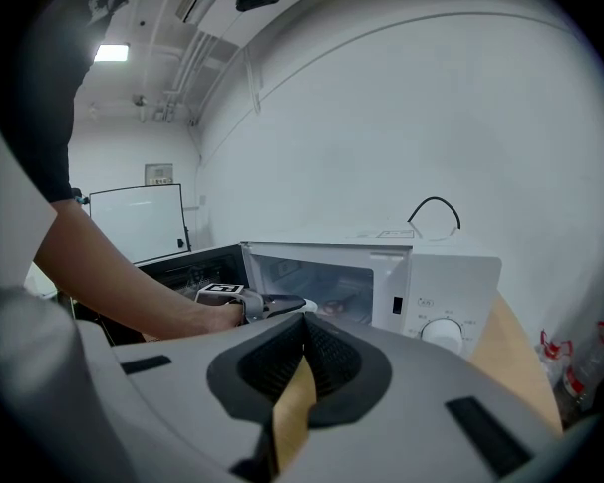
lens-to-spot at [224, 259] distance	30.6cm
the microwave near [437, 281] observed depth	9.5cm
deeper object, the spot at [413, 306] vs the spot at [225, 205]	the spot at [225, 205]
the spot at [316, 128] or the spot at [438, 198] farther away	the spot at [316, 128]
